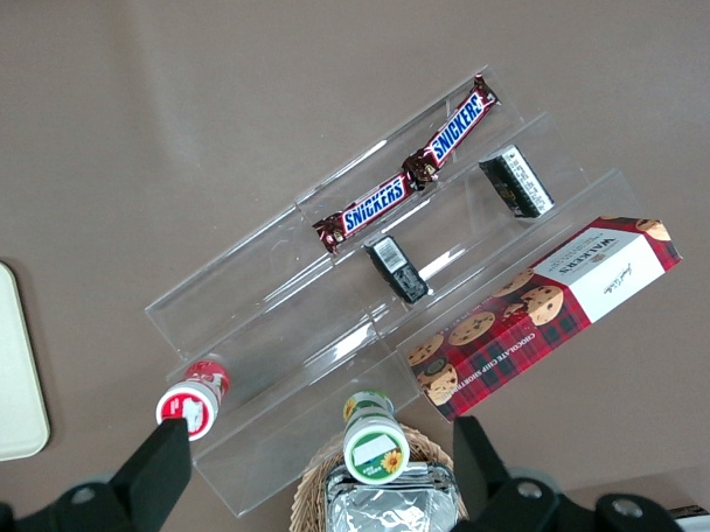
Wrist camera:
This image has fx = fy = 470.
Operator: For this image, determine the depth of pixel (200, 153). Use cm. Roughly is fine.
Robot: Maybe 57 cm.
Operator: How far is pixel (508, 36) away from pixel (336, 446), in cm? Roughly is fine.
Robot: 53 cm
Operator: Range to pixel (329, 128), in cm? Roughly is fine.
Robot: Roughly 57 cm.
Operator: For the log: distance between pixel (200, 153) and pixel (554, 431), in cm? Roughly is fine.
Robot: 58 cm
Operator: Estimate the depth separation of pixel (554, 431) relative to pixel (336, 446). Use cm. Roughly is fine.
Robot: Close to 8 cm.
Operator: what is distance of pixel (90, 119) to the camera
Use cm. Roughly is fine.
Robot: Looks like 56 cm.
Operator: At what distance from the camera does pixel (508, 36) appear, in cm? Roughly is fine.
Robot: It's about 57 cm away.
